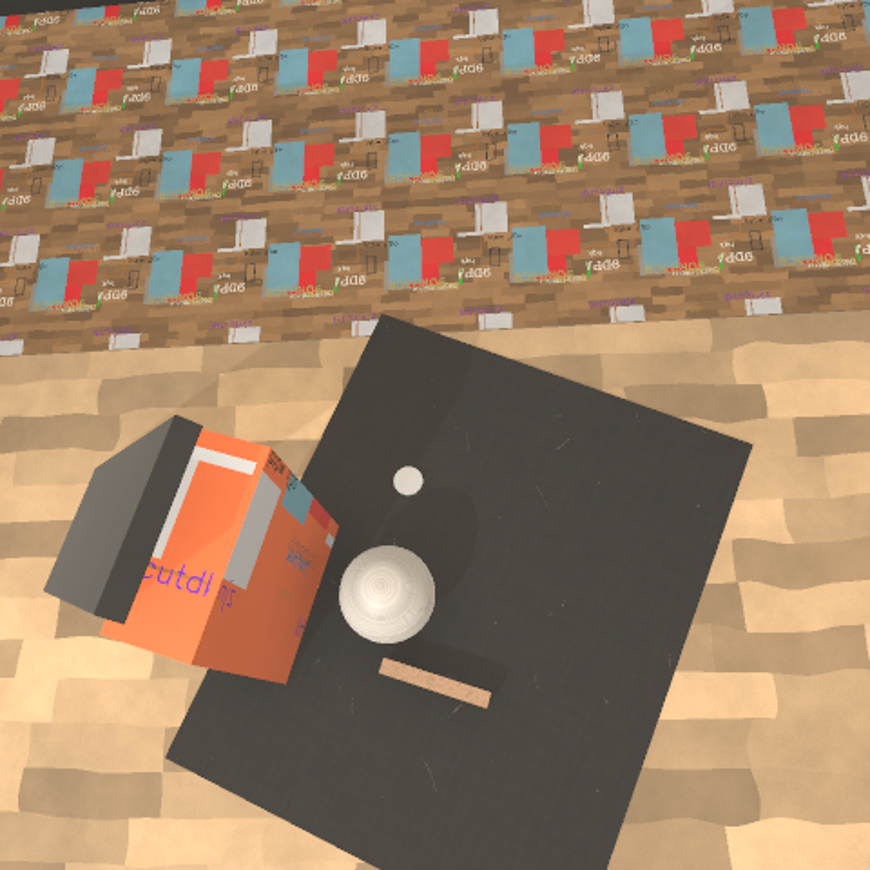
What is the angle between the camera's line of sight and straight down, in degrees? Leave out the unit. 20
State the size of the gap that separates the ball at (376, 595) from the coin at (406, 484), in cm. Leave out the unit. 4.4
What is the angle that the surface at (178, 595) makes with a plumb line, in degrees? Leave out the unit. 90
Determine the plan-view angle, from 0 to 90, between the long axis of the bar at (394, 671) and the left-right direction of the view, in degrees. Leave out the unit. 17
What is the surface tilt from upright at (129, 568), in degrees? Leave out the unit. 55
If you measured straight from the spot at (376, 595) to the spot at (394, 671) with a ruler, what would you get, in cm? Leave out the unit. 5.6
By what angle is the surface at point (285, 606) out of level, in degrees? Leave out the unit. 90
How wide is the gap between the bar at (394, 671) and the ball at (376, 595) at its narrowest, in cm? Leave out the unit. 0.9
